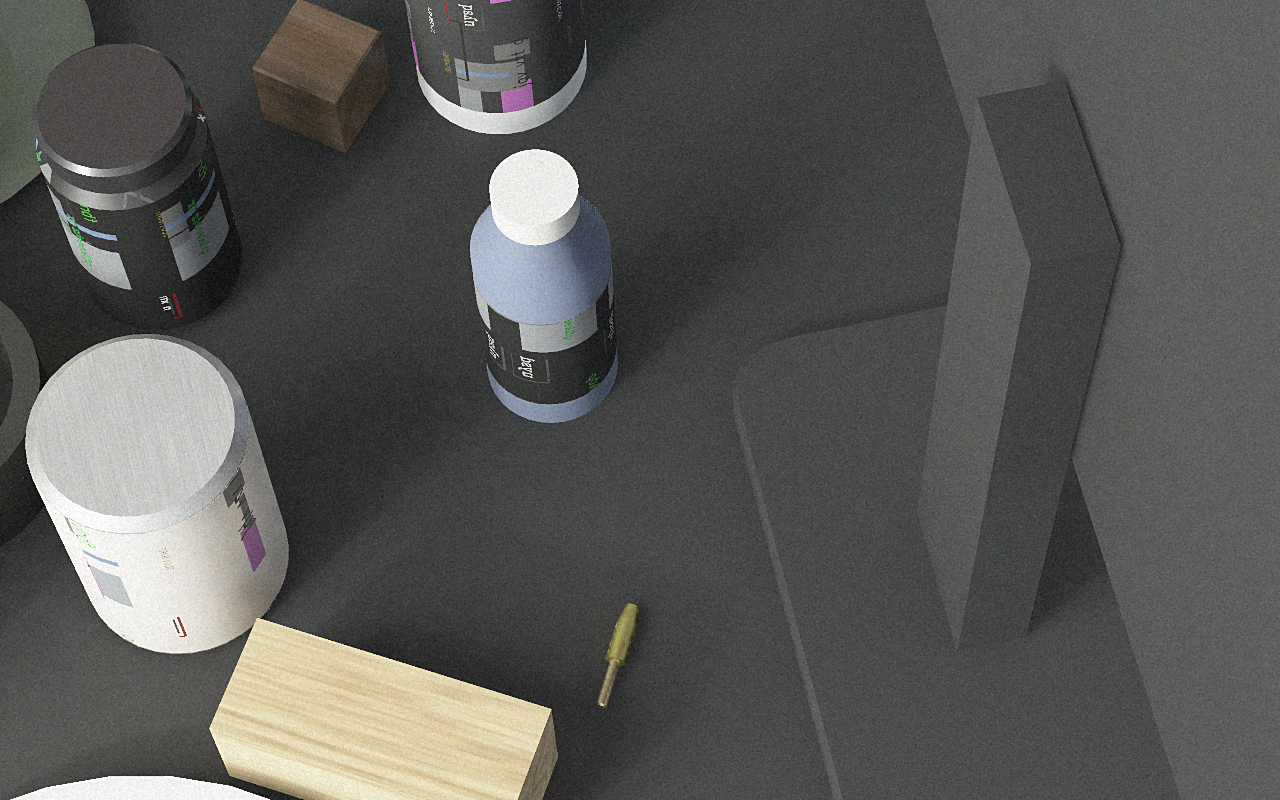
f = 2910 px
Need depth of the bottle located at (x=544, y=290) from the camera.
About 996 millimeters from the camera.
I need to know: is the cube located at (x=322, y=75) over 2000 millimeters from the camera? (yes/no)
no
Pixel (x=188, y=199) to the jar located at (x=137, y=185), how far?
26 millimeters or so.
Which of pixel (x=1110, y=609) and pixel (x=1140, y=421) is at the greater distance from the camera?
That would be pixel (x=1110, y=609).
the block located at (x=374, y=727) further than 580 millimeters from cam
(yes/no)
yes
Distance of the block located at (x=374, y=727) relative to pixel (x=1110, y=609)?
I get 263 millimeters.
Quick one: depth of the jar located at (x=137, y=185)?
Somewhere near 1010 millimeters.
Is the gap between the camera and pixel (x=154, y=445) smaller than 760 millimeters? (yes/no)
no
